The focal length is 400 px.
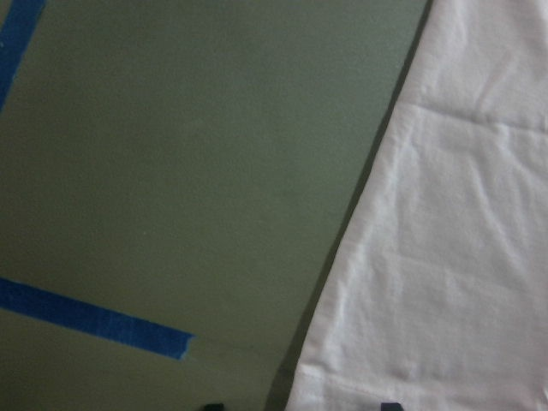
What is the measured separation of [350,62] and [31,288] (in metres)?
0.147

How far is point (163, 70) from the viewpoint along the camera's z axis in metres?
0.149

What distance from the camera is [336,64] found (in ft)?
0.523

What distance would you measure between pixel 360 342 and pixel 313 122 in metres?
0.089

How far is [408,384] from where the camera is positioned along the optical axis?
160 mm

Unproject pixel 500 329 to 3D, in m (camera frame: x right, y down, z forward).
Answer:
(0.096, 0.052, 0.169)

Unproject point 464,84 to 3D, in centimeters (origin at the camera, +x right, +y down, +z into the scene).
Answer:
(8.0, -5.2, 16.8)

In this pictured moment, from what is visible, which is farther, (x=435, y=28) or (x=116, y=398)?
(x=435, y=28)

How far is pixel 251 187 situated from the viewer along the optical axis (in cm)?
15.3

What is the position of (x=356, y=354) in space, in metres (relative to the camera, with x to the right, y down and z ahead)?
(0.032, 0.058, 0.157)

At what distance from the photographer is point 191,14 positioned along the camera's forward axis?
0.151m

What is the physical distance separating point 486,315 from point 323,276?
74 mm

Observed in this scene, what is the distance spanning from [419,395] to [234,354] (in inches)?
3.04

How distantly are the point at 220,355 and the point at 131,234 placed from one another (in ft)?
0.185

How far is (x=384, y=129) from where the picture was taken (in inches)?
6.39

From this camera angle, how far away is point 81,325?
5.63 inches

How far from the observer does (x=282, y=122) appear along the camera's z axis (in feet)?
0.511

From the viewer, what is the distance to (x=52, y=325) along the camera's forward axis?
141 millimetres

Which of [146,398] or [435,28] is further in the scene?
[435,28]

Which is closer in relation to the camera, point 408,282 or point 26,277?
point 26,277

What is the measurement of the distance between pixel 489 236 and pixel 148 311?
5.59 inches
